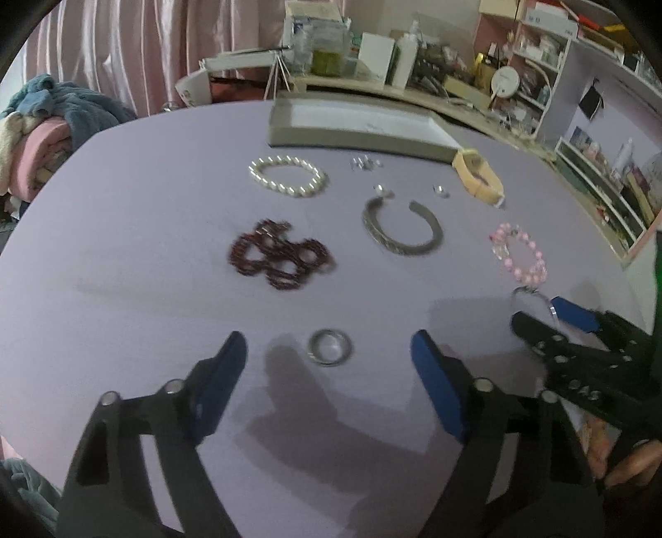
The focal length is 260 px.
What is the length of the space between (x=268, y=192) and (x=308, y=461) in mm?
207

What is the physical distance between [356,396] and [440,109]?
0.870 metres

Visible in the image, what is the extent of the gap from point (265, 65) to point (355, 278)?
696 millimetres

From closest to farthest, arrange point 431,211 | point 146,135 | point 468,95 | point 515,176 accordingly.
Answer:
point 431,211 → point 146,135 → point 515,176 → point 468,95

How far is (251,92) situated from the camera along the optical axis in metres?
0.651

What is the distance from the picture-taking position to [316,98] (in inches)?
14.92

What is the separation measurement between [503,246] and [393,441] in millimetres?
204

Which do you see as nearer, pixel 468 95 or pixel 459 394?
pixel 459 394

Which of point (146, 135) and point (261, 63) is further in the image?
point (261, 63)

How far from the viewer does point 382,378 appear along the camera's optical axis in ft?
0.432

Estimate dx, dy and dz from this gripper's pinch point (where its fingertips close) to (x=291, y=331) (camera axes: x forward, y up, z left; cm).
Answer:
(1.2, 0.0, 2.2)

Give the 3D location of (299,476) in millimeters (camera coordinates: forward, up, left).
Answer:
(95, -101, 15)

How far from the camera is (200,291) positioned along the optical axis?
0.490 ft

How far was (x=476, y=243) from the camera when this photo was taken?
213 millimetres

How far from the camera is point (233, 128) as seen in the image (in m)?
0.302

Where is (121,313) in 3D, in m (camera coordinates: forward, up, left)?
(0.129, -0.029, 0.143)

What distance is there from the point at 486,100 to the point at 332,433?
4.082 ft

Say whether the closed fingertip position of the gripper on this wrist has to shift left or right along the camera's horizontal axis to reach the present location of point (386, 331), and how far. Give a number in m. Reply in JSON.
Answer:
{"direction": "right", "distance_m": 0.035}

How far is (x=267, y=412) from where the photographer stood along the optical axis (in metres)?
0.113

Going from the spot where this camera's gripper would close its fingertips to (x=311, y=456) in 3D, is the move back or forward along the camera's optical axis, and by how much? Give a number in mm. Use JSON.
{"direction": "back", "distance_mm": 28}

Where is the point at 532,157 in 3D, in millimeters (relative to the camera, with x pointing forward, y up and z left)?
(509, 330, -589)

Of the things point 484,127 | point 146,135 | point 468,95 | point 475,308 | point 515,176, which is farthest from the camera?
point 468,95

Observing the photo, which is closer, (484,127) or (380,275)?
(380,275)

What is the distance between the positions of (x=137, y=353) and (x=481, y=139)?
26.35 inches

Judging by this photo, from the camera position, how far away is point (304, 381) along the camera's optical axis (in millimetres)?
126

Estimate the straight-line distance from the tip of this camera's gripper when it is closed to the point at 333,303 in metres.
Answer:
0.030

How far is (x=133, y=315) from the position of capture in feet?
0.428
